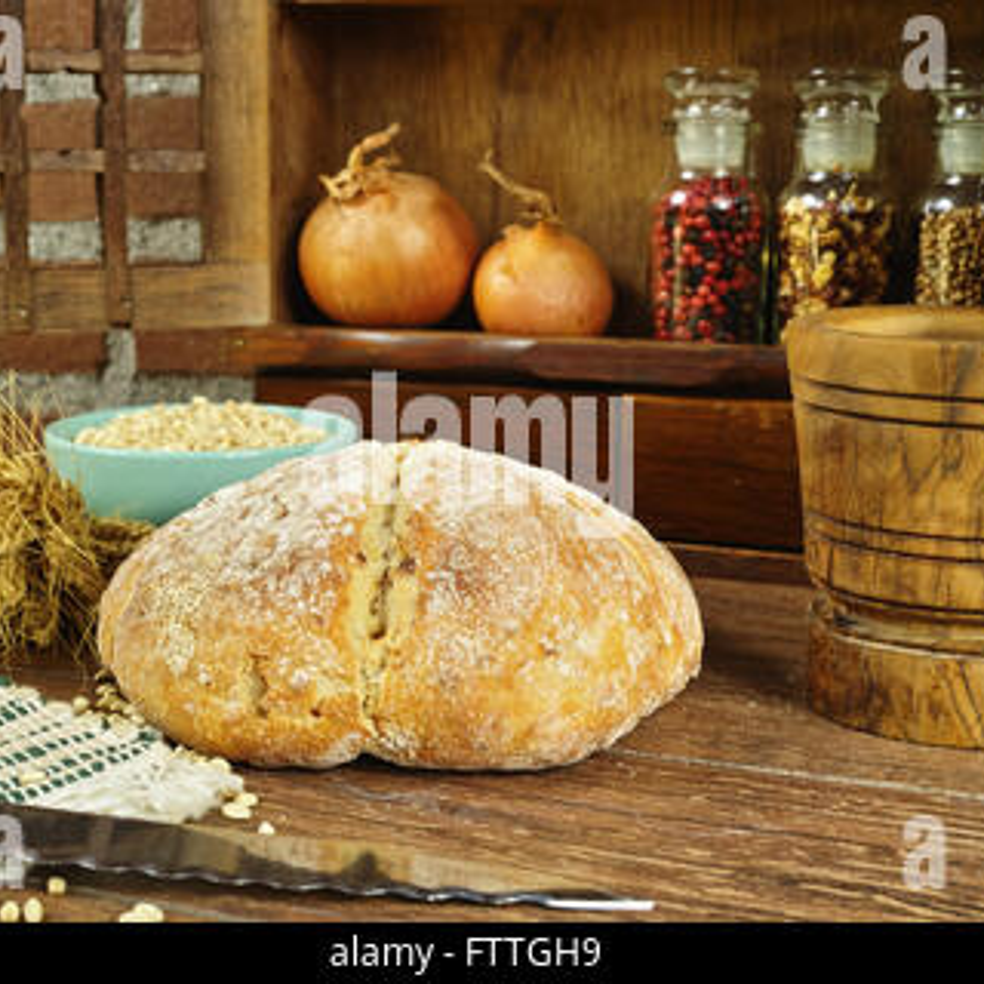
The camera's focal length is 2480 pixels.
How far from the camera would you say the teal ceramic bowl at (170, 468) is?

102.7 cm

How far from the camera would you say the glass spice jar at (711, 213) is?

125.6 cm

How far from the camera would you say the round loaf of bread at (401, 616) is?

86.3 cm

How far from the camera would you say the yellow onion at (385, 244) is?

128.8 cm

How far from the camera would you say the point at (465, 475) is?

90.4 cm

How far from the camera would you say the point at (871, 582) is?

88.9 cm

